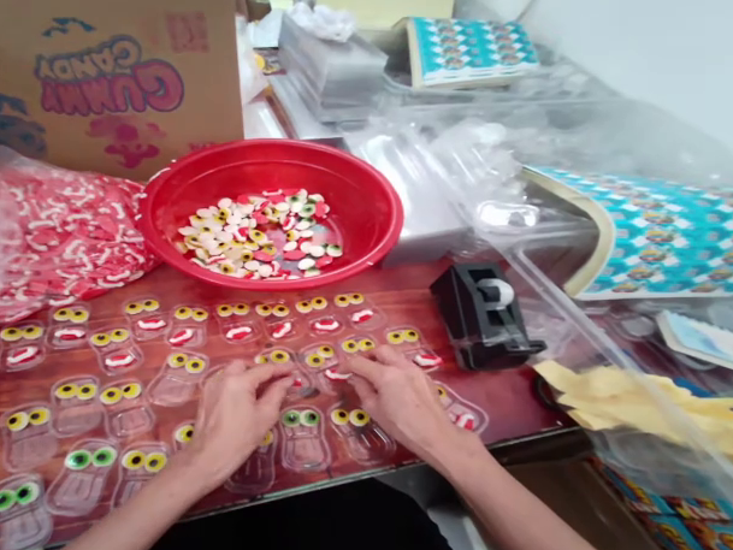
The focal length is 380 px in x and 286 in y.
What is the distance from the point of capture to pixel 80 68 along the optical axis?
1.356 feet

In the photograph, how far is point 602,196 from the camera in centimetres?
50.4

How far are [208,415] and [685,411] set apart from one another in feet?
1.398

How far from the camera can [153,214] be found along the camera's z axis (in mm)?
409

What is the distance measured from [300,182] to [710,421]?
0.566 m

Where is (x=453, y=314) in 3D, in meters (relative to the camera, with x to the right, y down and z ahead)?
(0.097, 0.064, 0.467)

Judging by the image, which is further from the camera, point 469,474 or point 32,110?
point 32,110

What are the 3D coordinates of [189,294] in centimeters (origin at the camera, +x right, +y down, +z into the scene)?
(-22.4, 3.1, 44.5)

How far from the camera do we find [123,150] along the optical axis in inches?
19.94

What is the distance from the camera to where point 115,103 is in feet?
1.507

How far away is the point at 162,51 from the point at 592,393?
685 mm

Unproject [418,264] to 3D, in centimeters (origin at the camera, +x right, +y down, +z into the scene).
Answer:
(6.8, -1.8, 55.6)

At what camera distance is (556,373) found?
1.508ft

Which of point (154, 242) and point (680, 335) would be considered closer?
point (154, 242)

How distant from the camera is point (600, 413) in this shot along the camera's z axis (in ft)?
1.350

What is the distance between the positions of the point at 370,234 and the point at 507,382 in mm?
286

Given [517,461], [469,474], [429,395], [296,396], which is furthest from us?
[517,461]

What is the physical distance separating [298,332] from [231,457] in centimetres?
20.6

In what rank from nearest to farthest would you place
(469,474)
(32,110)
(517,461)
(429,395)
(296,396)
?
(469,474) → (429,395) → (296,396) → (32,110) → (517,461)

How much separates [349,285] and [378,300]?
0.046m

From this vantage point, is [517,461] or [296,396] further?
[517,461]

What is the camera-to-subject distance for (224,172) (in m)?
0.517

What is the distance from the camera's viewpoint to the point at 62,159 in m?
0.489
